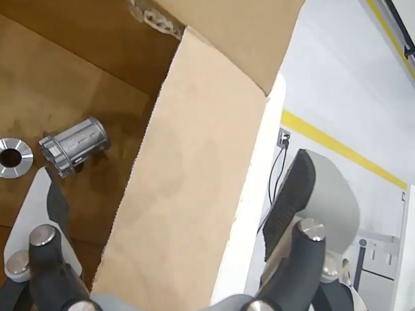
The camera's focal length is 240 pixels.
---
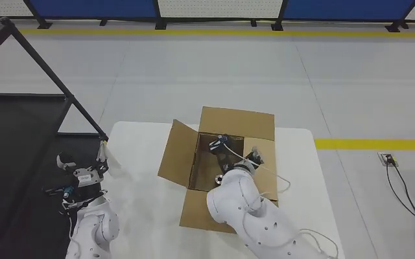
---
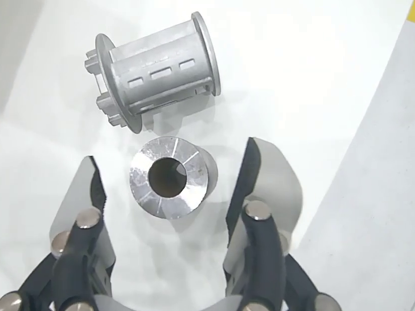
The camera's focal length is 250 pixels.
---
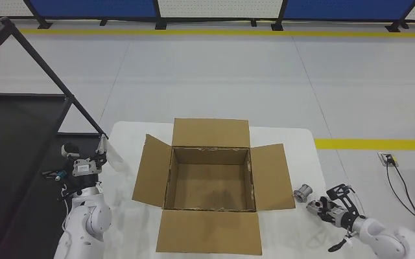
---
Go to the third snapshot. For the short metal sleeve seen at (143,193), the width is 4 centimeters.
